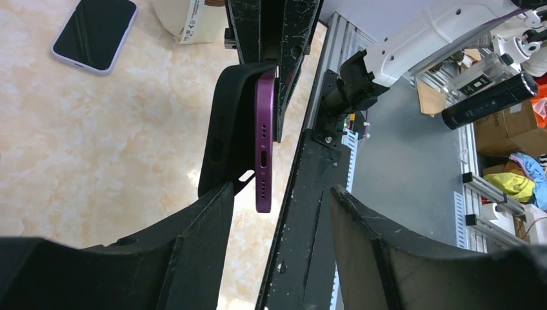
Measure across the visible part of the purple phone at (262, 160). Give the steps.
Real size ≈ 7.2 cm
Edges: (260, 211), (266, 71)
Size in the image = √((266 − 260)² + (211 − 71)²) = 140 px
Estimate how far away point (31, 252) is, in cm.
3.4
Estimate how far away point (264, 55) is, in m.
0.209
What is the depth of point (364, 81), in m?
0.483
